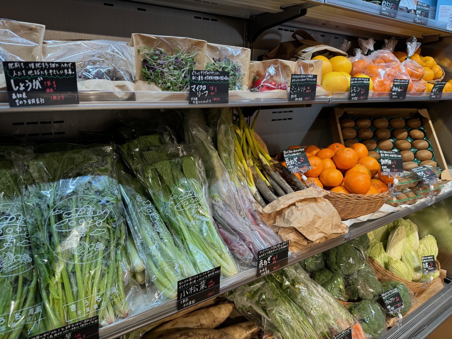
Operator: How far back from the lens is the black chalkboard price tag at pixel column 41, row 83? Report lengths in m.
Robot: 0.66
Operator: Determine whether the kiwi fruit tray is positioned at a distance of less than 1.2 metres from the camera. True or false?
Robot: False
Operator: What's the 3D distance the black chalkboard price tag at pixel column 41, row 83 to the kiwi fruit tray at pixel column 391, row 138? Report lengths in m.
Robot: 1.34
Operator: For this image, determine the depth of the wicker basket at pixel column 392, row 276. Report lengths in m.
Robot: 1.39
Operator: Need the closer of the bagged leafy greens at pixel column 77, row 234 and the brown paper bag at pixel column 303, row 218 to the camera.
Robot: bagged leafy greens
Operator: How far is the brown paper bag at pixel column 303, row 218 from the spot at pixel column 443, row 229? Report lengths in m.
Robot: 1.08
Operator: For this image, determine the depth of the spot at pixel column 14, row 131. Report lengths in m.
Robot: 0.95
